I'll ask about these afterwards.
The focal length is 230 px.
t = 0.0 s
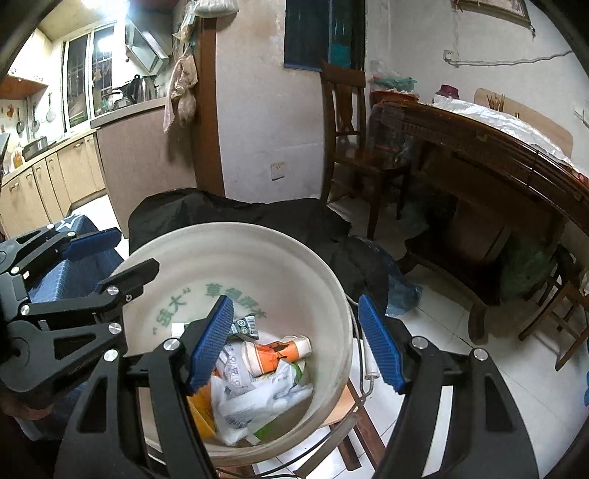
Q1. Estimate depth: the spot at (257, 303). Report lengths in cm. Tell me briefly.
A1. Somewhere near 33.4 cm.

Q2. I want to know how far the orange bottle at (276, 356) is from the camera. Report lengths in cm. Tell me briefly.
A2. Estimated at 26.8 cm.

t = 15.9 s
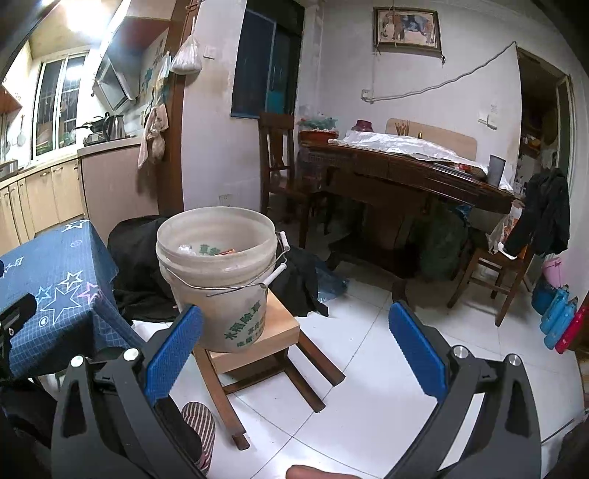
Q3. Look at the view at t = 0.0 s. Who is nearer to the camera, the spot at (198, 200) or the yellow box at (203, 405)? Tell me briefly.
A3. The yellow box at (203, 405), it seems.

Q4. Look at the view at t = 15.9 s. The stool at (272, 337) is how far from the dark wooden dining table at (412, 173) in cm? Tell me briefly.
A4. That's roughly 60.2 cm.

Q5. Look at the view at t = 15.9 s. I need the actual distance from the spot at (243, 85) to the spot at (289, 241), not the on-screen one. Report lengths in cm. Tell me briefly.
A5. Around 118.1 cm, point to point.

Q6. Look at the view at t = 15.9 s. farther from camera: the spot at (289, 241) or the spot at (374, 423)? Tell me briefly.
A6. The spot at (289, 241) is the farther one.

